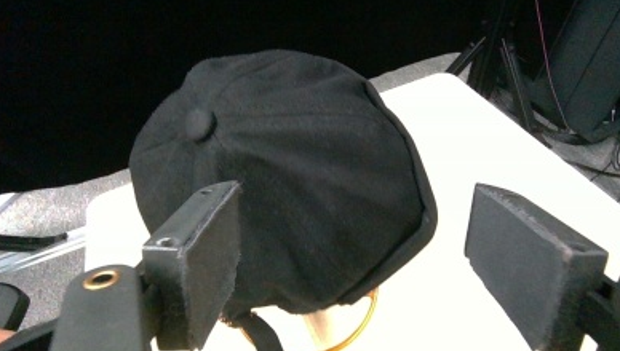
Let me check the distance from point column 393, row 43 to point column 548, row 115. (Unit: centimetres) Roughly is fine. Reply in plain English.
Straight-line distance, point column 393, row 43 to point column 548, row 115: 63 centimetres.

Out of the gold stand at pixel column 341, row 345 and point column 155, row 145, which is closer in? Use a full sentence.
The gold stand at pixel column 341, row 345 and point column 155, row 145 differ in depth, and the closer of them is point column 155, row 145.

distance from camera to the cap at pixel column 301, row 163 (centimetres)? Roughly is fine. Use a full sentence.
Relative to the camera, the cap at pixel column 301, row 163 sits at a depth of 17 centimetres.

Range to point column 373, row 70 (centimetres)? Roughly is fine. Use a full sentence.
The camera sees point column 373, row 70 at a depth of 129 centimetres.

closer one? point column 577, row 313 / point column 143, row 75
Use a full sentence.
Depth-wise, of point column 577, row 313 and point column 143, row 75, the nearer is point column 577, row 313.

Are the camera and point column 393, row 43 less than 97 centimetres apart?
Nope

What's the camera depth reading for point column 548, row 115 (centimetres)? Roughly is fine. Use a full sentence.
In this image, the depth of point column 548, row 115 is roughly 124 centimetres.

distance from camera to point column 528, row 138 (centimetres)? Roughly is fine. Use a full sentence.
The photo places point column 528, row 138 at a depth of 47 centimetres.

